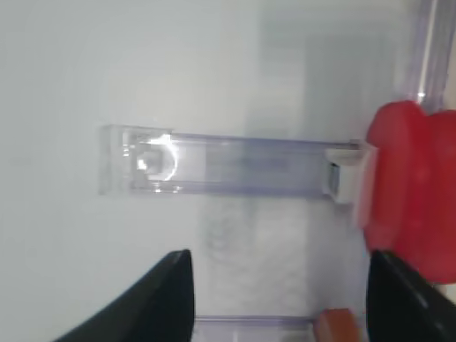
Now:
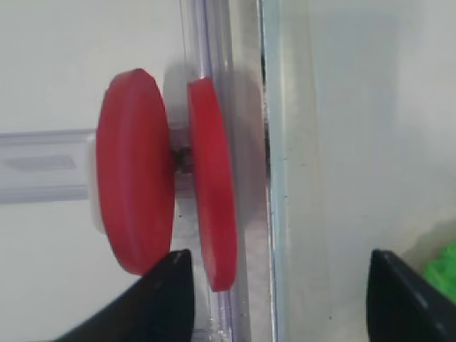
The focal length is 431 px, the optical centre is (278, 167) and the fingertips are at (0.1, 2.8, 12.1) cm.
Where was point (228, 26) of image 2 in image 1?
[447, 65]
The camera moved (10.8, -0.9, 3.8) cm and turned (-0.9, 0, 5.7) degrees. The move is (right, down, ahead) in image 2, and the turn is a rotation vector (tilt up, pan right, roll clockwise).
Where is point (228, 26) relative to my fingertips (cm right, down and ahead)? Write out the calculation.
Same point in image 1: (447, 65)
Lens distortion: small
With the camera's turn undone = (447, 65) rotated by (0.9, 0, -5.7) degrees = (436, 41)
Parallax in x = 436 - 228 = 208 px
Pixels from centre = 436 - 278 = 158 px
Depth = (focal length * move right - pixels from centre * move ahead) / parallax = (431 * 10.8 - 158 * 3.8) / 208 = (4654.8 - 600.4) / 208 = 4054.4 / 208 = 19.5 cm
Right of the camera = (x - centre x) * depth / focal length = (228 - 278) * 19.5 / 431 = -2.3 cm
Down from the camera = (y - centre y) * depth / focal length = (26 - 167) * 19.5 / 431 = -6.4 cm
From the fingertips = (right, down, depth) - fingertips = (-2.3, -6.4, 19.5) - (0.1, 2.8, 12.1) = (-2.4, -9.2, 7.4) cm
Between the fingers? no
